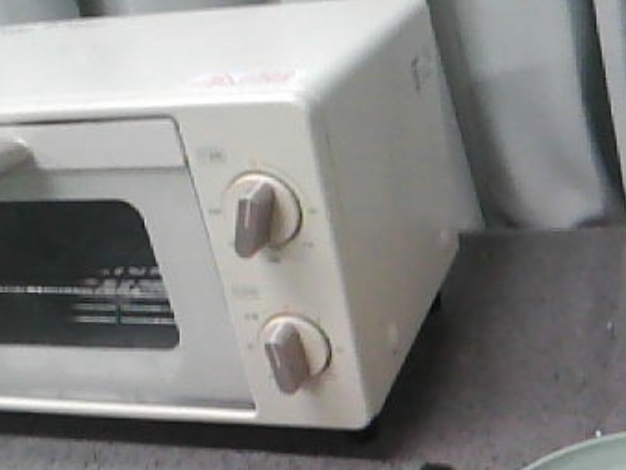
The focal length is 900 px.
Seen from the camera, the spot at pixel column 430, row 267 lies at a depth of 53.9 cm.
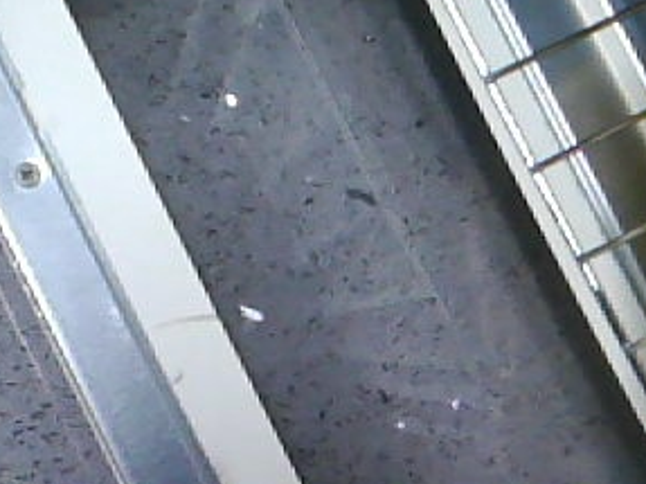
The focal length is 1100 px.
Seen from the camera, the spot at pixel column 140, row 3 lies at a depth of 31.3 cm.
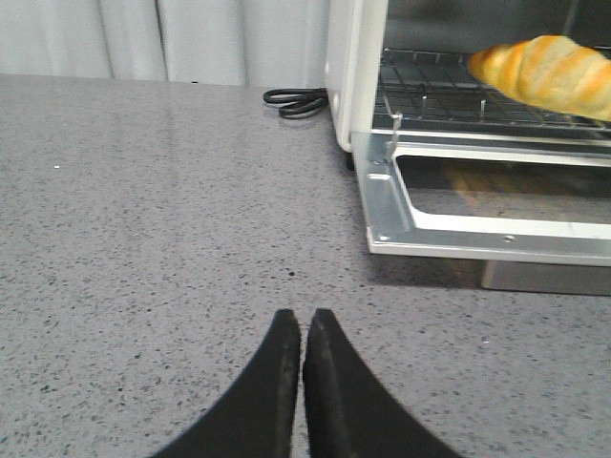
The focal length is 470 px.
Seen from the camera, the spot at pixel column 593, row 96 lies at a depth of 34.7 cm.
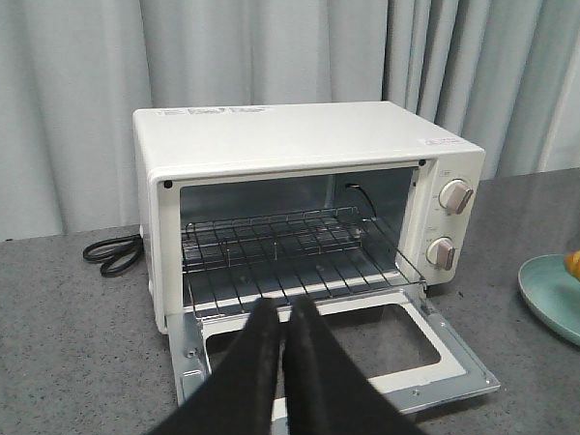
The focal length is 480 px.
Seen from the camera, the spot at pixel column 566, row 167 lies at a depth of 106.3 cm.
